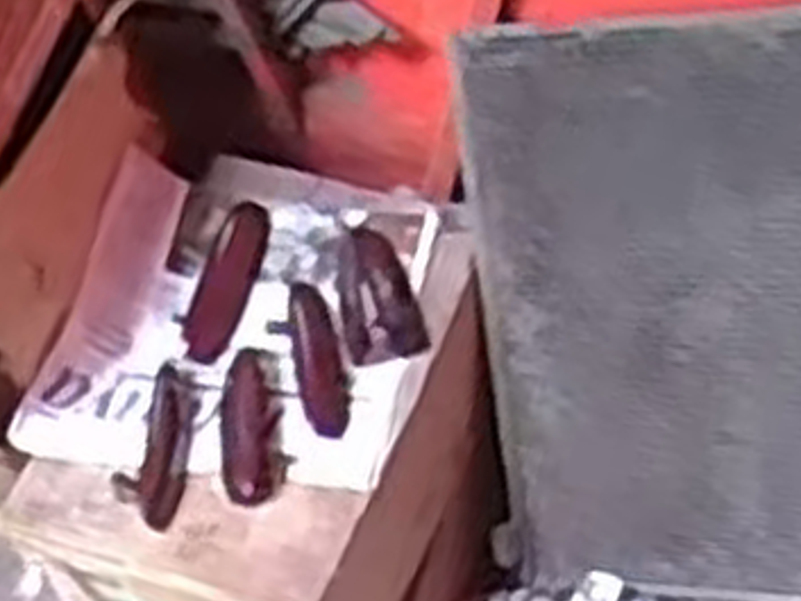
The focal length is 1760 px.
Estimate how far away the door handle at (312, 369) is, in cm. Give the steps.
Edges: (302, 281), (335, 439)
True size ≈ 14.3 cm
Size in the image = √((335 - 302)² + (439 - 281)²) = 161 px
Distance from the camera = focal length × true size / size in the image = 1760 × 14.3 / 161 = 156.3 cm
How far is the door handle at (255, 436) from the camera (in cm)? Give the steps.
Edges: (247, 348), (254, 507)
True size ≈ 13.9 cm
Size in the image = √((254 - 247)² + (507 - 348)²) = 159 px
Distance from the camera = focal length × true size / size in the image = 1760 × 13.9 / 159 = 153.9 cm
